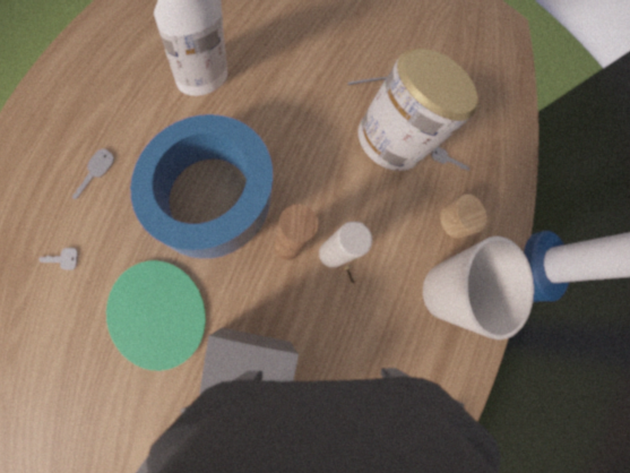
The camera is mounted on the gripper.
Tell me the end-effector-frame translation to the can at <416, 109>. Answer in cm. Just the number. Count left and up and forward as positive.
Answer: -7.0, 17.0, 4.2
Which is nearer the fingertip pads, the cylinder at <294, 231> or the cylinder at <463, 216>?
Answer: cylinder at <294, 231>
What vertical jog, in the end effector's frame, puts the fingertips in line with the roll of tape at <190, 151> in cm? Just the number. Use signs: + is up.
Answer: 15.7
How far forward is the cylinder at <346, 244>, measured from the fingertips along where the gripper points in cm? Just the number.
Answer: 5.1
